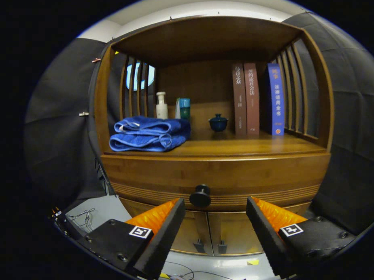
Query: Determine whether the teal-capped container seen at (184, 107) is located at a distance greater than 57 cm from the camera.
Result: nope
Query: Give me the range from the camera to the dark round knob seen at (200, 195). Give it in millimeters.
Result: 211
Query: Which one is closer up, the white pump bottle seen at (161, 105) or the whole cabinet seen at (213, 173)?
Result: whole cabinet
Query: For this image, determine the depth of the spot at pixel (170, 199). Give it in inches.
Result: 10.6
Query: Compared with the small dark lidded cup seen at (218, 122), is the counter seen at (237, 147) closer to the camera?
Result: yep
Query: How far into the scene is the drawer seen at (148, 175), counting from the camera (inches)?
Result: 10.4
